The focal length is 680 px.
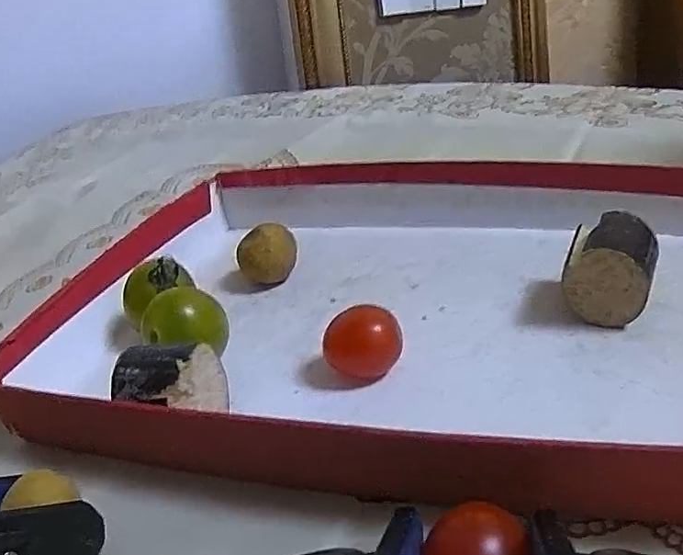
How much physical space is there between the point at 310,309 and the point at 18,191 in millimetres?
447

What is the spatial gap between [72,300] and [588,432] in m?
0.22

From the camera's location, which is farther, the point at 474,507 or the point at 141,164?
the point at 141,164

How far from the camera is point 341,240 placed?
13.95 inches

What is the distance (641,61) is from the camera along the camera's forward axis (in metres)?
1.16

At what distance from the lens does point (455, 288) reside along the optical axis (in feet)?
0.95

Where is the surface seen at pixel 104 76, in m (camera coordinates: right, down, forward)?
(-0.374, -0.312, 0.986)

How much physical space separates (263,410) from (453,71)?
920 millimetres

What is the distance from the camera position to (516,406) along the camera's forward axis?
0.21 m

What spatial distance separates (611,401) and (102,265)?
23.1 centimetres

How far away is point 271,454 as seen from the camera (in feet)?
0.62

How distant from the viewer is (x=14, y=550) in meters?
0.15

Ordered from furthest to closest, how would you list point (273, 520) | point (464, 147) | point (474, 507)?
1. point (464, 147)
2. point (273, 520)
3. point (474, 507)

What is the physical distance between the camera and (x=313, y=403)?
237mm

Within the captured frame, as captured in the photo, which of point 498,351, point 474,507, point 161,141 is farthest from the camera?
point 161,141

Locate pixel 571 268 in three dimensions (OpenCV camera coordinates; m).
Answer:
(0.083, -0.004, 0.238)

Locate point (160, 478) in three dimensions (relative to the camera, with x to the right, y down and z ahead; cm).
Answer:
(-6.2, 6.4, 21.5)

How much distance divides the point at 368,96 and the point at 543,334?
0.47m

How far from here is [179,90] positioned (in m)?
1.03

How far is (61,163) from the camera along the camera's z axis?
2.215ft

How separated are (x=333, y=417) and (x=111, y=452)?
0.08m

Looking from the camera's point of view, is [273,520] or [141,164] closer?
[273,520]

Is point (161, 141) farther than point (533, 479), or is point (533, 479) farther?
point (161, 141)
